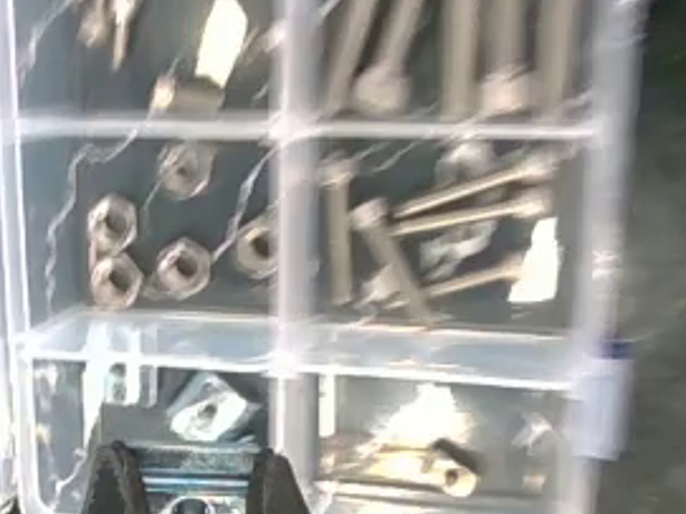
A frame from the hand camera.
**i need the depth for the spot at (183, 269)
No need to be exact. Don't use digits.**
Twenty-six centimetres

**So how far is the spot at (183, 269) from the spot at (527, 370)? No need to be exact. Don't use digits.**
Nine centimetres

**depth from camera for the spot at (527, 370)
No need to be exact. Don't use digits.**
Twenty-five centimetres

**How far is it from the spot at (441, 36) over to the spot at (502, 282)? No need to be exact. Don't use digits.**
Six centimetres

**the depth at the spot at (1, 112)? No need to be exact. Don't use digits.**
Twenty-two centimetres

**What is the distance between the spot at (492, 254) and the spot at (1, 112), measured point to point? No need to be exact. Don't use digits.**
Twelve centimetres

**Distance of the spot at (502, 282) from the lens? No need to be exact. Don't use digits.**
Twenty-five centimetres

